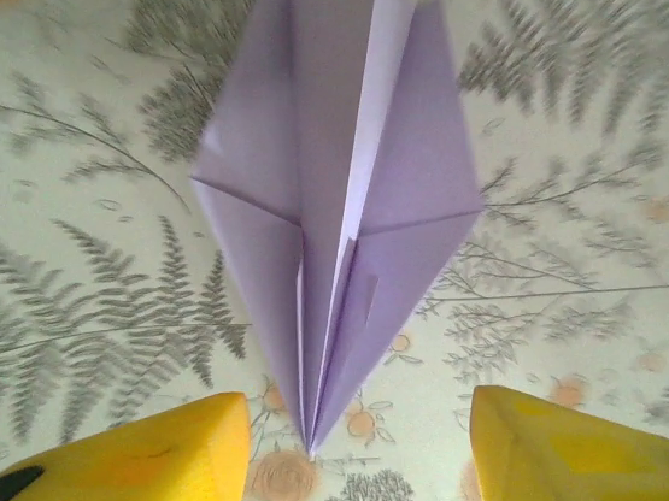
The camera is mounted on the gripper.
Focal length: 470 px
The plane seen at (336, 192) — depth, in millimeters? 180 mm
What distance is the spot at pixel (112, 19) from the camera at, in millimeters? 199 mm
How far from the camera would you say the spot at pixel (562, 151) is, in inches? 8.7 in
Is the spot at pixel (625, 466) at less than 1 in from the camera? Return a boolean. false
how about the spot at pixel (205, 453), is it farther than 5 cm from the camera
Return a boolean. true
